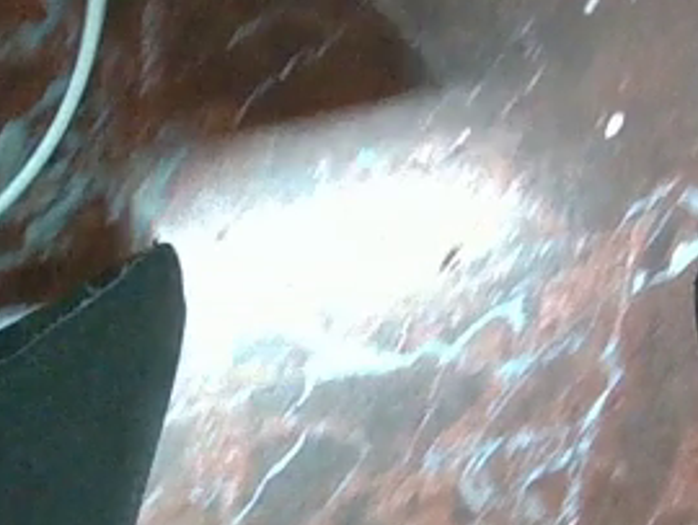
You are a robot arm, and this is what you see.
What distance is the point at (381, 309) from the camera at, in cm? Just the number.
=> 18.0
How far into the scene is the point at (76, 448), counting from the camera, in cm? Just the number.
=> 11.1
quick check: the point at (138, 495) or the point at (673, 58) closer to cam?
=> point at (138, 495)
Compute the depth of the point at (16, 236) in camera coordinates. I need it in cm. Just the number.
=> 14.9
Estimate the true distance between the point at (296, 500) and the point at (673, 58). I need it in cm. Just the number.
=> 10.7
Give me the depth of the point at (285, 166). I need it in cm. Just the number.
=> 16.1
